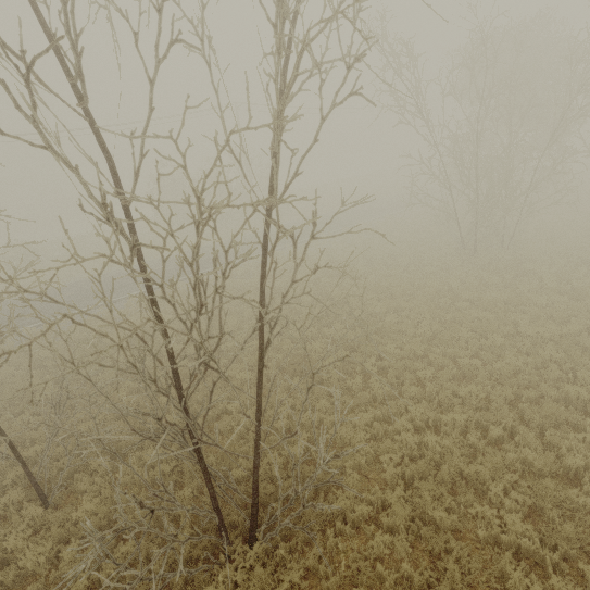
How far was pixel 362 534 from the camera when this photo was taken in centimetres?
698

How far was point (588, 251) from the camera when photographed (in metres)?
16.5

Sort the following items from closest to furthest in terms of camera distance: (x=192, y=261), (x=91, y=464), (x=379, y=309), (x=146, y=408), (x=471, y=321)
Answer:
1. (x=192, y=261)
2. (x=91, y=464)
3. (x=146, y=408)
4. (x=471, y=321)
5. (x=379, y=309)

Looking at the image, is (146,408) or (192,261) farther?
(146,408)

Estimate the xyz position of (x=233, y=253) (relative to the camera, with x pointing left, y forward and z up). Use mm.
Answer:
(4655, 26320, 3159)

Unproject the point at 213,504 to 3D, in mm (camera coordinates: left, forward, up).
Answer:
(1487, 6575, -3834)

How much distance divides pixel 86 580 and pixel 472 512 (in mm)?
7118

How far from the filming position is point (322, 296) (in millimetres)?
16886

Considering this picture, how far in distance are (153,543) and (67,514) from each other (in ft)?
7.70

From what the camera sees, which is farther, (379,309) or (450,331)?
(379,309)

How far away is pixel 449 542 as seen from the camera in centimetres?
652

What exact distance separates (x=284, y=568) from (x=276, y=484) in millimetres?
1794

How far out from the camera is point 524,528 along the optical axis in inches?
247

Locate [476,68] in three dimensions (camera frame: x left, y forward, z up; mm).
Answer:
(-13902, 25582, 17327)

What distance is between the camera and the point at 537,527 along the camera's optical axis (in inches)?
257

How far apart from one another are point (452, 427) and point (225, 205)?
8.35 m

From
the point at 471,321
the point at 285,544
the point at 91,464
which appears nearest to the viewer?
the point at 285,544

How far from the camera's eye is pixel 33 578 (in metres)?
7.24

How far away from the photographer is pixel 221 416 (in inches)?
399

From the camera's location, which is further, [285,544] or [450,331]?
[450,331]

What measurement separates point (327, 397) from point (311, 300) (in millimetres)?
6717

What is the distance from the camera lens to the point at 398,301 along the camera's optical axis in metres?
15.4
